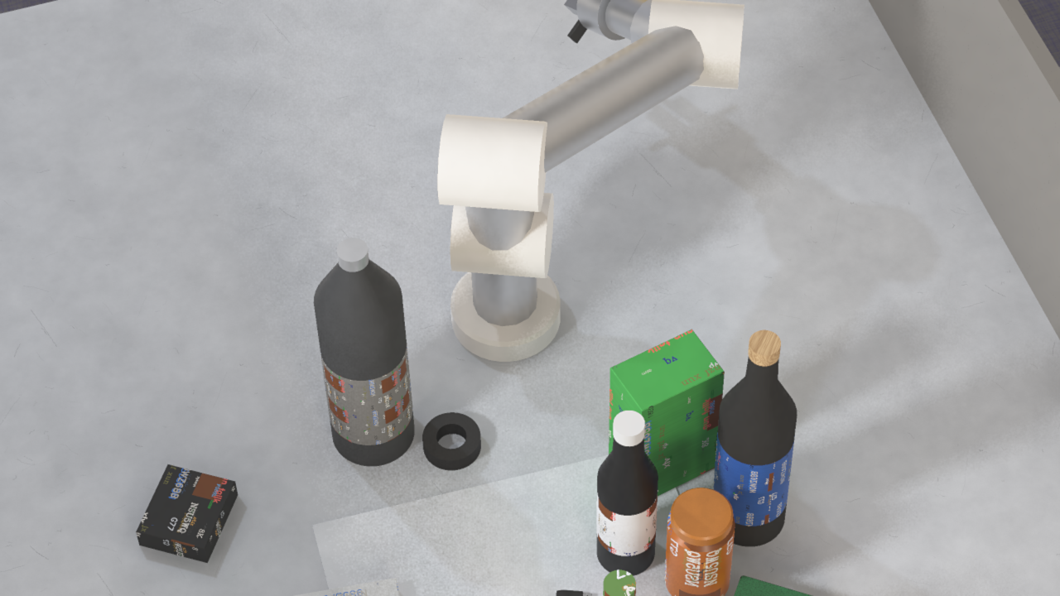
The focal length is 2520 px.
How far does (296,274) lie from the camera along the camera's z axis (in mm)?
2813

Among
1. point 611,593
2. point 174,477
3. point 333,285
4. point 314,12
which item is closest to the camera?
point 611,593

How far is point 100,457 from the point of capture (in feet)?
8.751

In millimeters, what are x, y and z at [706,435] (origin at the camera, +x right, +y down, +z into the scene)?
(181, 141, 2584)

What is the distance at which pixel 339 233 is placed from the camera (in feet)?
9.342

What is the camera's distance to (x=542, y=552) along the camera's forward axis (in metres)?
2.584

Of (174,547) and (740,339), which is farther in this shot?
(740,339)

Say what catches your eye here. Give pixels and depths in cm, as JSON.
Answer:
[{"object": "bottle", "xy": [627, 500], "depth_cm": 245.4}]

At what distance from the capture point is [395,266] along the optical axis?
2.818 m

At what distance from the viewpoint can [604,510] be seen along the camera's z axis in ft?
8.152

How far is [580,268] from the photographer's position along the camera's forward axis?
9.224 feet

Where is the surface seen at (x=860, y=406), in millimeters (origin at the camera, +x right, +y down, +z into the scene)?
(352, 115, 2692)

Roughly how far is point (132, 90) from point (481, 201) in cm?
68.0

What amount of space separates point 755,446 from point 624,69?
1.395ft

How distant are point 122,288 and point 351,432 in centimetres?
36.4

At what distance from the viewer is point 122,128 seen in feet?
9.676

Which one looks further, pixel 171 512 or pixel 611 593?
pixel 171 512

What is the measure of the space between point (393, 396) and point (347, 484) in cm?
12.9
